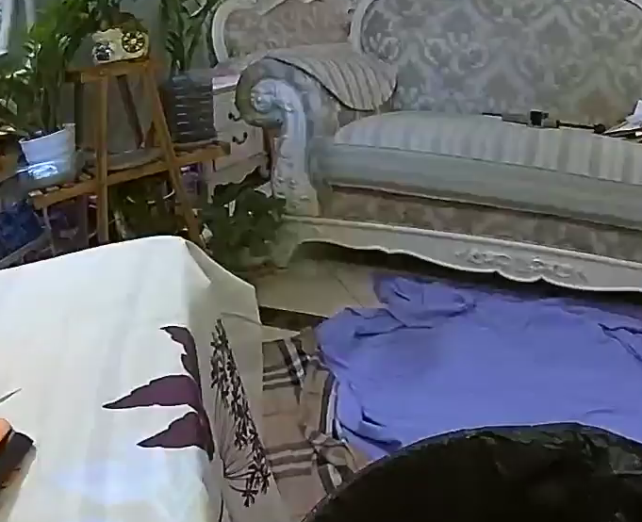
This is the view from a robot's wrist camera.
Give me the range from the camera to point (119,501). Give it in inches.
Close to 8.9 inches.
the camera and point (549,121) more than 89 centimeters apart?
yes
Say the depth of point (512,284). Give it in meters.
Estimated at 1.723 meters.
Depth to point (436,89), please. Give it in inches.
Estimated at 85.1 inches.
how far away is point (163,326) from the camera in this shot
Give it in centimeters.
It's about 36.5 centimeters away.
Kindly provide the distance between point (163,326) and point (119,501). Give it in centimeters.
15.3 centimeters or so.
